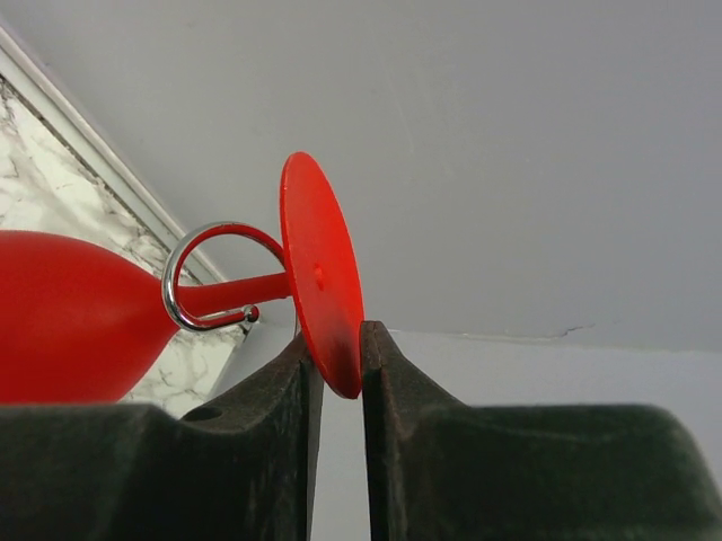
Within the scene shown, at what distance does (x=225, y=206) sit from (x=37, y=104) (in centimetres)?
17.7

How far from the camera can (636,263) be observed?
0.355m

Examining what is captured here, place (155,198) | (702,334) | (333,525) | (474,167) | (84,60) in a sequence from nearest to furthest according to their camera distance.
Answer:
(474,167)
(84,60)
(702,334)
(333,525)
(155,198)

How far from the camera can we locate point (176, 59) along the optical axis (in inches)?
13.30

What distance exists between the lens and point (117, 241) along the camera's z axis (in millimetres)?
439

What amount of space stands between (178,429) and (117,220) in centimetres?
47.0

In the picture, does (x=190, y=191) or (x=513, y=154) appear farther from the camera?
(x=190, y=191)

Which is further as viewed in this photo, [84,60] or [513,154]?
[84,60]

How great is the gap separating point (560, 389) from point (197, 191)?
1.368 ft

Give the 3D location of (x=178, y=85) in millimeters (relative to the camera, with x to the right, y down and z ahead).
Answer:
(-149, -152, 356)

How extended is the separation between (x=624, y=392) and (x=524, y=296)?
127 mm

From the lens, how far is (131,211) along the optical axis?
453 mm

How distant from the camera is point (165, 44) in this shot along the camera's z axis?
331 millimetres

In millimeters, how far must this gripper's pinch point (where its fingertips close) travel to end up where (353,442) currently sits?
379

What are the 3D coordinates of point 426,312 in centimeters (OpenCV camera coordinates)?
(7.3, 4.6, 50.6)

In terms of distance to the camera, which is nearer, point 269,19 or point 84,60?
point 269,19

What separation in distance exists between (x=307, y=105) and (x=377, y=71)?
0.065 m

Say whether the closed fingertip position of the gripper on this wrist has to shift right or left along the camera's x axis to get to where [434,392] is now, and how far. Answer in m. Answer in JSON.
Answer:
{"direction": "right", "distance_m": 0.021}

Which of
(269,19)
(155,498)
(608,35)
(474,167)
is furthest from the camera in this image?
(474,167)

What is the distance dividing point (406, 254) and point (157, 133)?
0.260 metres

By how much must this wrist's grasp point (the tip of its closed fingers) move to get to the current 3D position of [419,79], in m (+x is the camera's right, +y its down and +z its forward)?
(0.044, -0.147, 0.144)

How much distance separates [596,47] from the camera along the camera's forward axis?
247 millimetres

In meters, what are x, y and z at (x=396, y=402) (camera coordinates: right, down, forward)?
(0.006, 0.023, 0.079)

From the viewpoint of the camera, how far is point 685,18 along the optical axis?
225 millimetres

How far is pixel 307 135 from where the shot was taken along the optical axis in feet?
1.178

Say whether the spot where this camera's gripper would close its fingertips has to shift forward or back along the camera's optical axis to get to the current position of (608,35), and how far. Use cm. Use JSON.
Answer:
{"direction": "forward", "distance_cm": 9.1}

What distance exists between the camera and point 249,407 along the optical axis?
78mm
